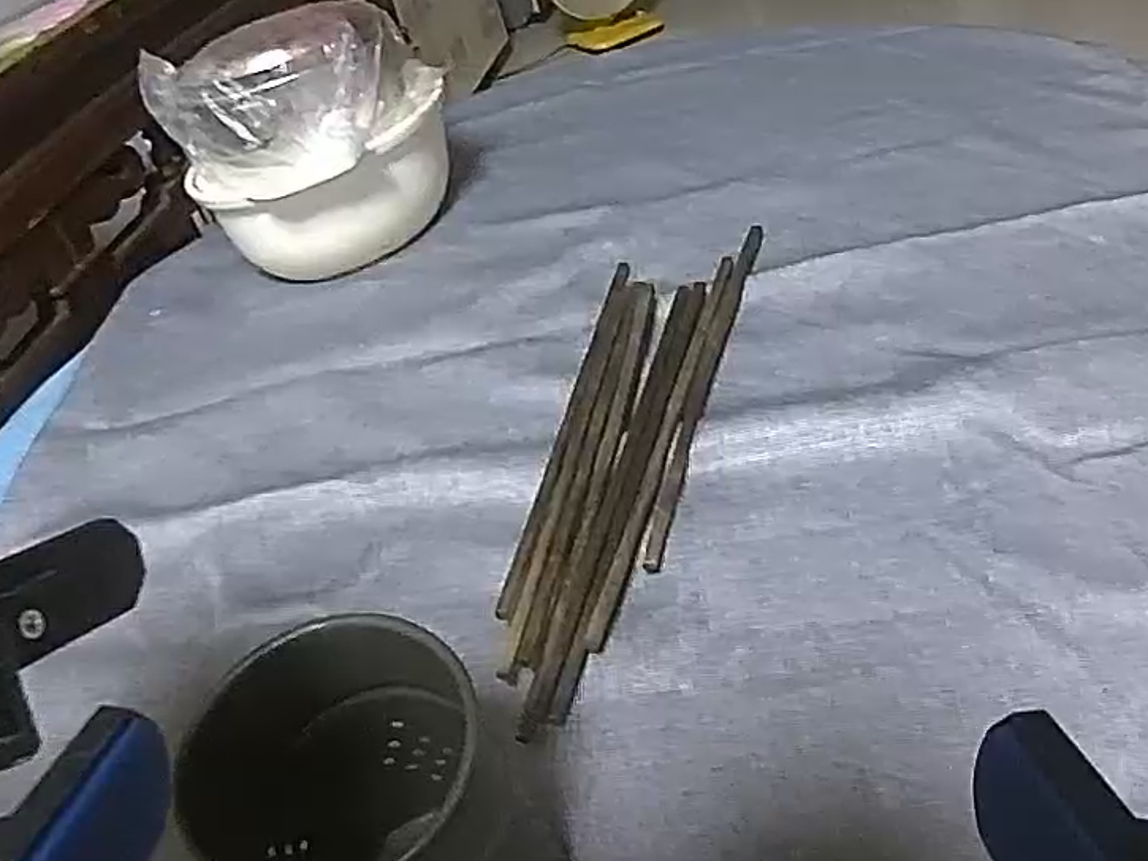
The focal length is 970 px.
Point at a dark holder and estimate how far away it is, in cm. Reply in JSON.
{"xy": [349, 790], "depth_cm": 24.7}
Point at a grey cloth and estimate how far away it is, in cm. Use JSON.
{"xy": [1079, 424], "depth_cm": 35.1}
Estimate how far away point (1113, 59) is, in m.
0.59
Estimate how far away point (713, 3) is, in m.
2.75
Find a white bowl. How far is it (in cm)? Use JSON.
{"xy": [339, 225], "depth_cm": 57.6}
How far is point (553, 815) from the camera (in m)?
0.29
